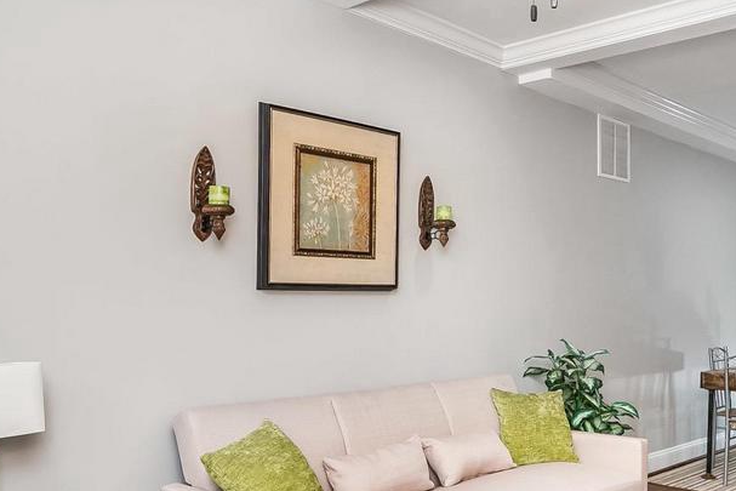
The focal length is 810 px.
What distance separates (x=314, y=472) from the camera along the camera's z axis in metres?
3.15

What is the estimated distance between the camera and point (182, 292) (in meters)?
3.24

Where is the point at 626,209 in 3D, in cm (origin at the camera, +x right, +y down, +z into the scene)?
(188, -25, 581)

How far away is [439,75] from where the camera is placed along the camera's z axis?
14.4 ft

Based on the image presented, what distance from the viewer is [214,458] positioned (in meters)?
2.90

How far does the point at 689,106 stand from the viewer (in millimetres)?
5858

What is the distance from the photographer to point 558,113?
522cm

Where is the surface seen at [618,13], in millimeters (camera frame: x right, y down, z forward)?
(1259, -1135, 4092)

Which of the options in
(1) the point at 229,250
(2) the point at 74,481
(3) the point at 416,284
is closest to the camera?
(2) the point at 74,481

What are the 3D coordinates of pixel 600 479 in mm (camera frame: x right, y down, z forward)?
(1081, 1085, 3585)

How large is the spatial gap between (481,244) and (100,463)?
2443 millimetres

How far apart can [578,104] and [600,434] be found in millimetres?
2249

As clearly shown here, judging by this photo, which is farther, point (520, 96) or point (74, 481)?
point (520, 96)

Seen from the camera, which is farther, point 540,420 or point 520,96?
point 520,96

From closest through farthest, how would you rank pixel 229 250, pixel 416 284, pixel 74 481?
pixel 74 481 < pixel 229 250 < pixel 416 284

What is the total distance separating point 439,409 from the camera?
3872 mm

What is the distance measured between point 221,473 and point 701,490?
367cm

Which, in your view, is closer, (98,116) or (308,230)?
(98,116)

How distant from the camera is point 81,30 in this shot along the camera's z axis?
3058mm

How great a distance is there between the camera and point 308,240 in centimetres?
364

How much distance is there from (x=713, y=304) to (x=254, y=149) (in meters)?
4.87

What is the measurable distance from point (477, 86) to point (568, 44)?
54cm

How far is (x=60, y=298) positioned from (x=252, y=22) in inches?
55.0
